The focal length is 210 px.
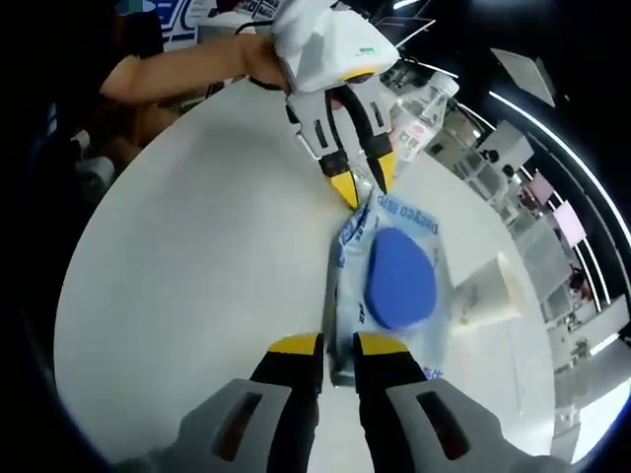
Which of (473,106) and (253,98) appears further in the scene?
(473,106)

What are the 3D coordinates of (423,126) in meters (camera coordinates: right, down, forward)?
(0.092, -0.120, 0.184)

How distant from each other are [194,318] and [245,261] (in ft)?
0.177

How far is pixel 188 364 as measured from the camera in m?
0.080

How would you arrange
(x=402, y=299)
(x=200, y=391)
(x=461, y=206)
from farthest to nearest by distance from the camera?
(x=461, y=206) → (x=402, y=299) → (x=200, y=391)

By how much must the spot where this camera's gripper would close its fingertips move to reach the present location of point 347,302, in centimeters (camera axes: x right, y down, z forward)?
(-0.4, -1.3, 1.1)

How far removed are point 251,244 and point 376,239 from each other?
0.115 metres

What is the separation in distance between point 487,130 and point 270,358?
215.99 inches

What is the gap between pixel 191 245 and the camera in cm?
12.0

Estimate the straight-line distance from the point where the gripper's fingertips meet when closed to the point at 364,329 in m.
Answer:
0.012

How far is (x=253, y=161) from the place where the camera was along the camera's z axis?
196 millimetres

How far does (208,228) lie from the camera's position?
13.4 cm

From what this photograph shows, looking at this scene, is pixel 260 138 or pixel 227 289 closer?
pixel 227 289

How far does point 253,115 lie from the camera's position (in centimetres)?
25.0

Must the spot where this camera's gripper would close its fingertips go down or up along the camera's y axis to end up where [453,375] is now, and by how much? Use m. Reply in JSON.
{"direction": "down", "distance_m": 0.086}

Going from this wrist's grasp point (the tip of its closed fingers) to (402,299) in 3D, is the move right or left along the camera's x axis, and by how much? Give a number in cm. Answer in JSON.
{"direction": "right", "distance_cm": 4.3}

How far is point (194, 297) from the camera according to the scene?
4.11 inches

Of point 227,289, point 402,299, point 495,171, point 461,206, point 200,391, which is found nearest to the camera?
point 200,391

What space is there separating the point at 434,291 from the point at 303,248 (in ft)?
0.421

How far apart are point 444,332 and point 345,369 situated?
103 mm

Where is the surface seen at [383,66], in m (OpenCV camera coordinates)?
(0.029, -0.111, 0.097)

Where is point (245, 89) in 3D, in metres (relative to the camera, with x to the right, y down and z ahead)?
(-0.176, -0.293, 0.299)

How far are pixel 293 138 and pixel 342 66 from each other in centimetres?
18.0

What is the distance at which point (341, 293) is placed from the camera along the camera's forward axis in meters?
0.142

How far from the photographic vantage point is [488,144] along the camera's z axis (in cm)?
345.0

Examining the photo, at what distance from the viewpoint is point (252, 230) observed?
15.3 centimetres
